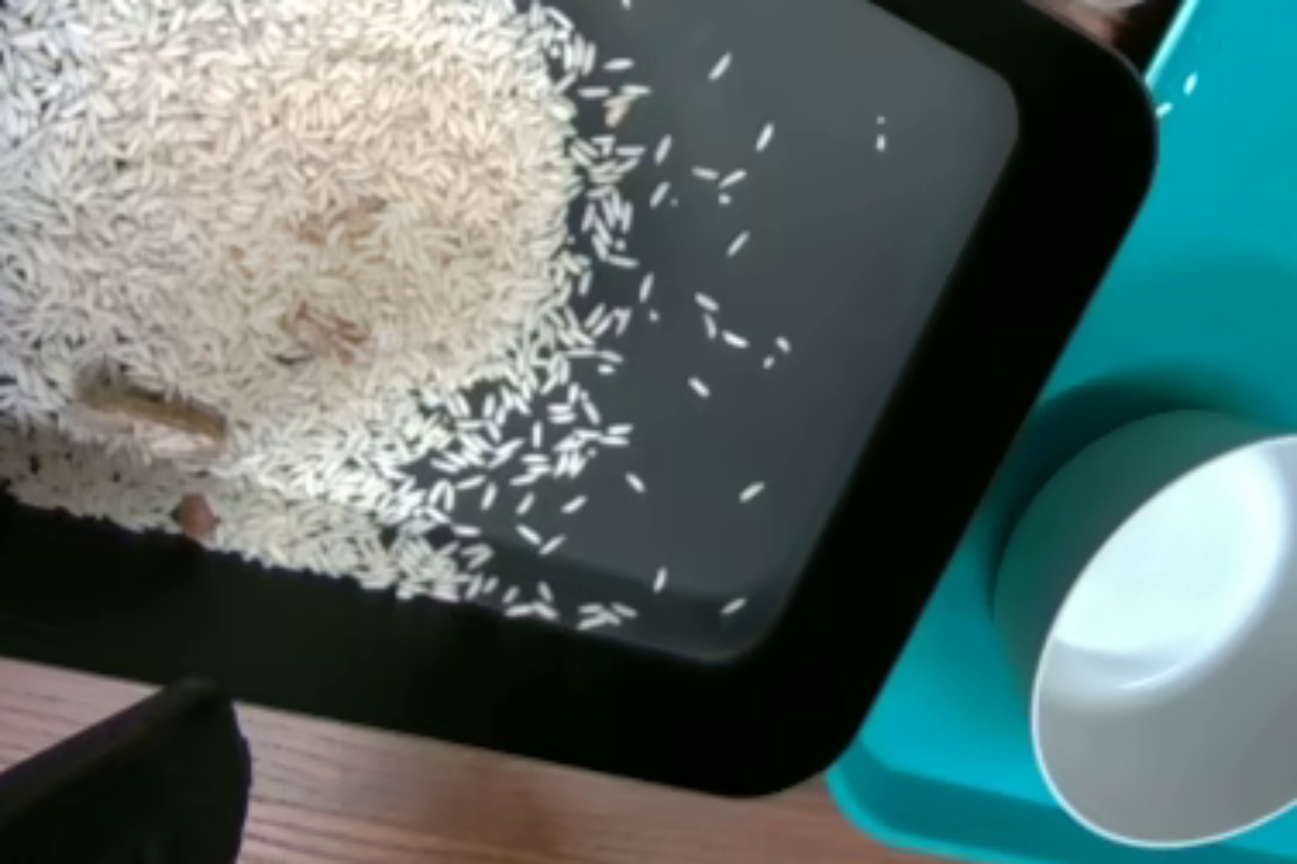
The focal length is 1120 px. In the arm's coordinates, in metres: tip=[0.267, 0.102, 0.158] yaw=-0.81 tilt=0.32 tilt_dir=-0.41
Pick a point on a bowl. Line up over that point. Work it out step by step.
Bowl: pixel (1219, 555)
Where the gripper would land: (559, 261)
Gap right in the picture ≈ 0.184 m
Gap up in the picture ≈ -0.100 m
Picture right, in the arm's axes = (cos(yaw), sin(yaw)) = (cos(-0.81), sin(-0.81)) = (0.689, -0.724)
Picture up, in the arm's axes = (-sin(yaw), cos(yaw)) = (0.724, 0.689)
Move = gap right · picture right + gap up · picture up = 0.184 · (0.689, -0.724) + (-0.100) · (0.724, 0.689) = (0.054, -0.202) m
Goal = tip + move = (0.267, 0.102) + (0.054, -0.202) = (0.321, -0.100) m
Length of the move = √(0.054² + (-0.202)²) = 0.209 m
Lined up before moving (within 0.02 m)? 0.209 ≥ 0.02, so no
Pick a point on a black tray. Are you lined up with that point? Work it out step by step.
Black tray: pixel (937, 201)
Where the gripper would land: (559, 261)
Gap right in the picture ≈ 0.090 m
Gap up in the picture ≈ 0.009 m
Picture right, in the arm's axes = (cos(yaw), sin(yaw)) = (cos(-0.81), sin(-0.81)) = (0.689, -0.724)
Picture up, in the arm's axes = (-sin(yaw), cos(yaw)) = (0.724, 0.689)
Move = gap right · picture right + gap up · picture up = 0.090 · (0.689, -0.724) + 0.009 · (0.724, 0.689) = (0.069, -0.059) m
Goal = tip + move = (0.267, 0.102) + (0.069, -0.059) = (0.336, 0.043) m
Length of the move = √(0.069² + (-0.059)²) = 0.091 m
Lined up (within 0.02 m)? 0.091 ≥ 0.02, so no
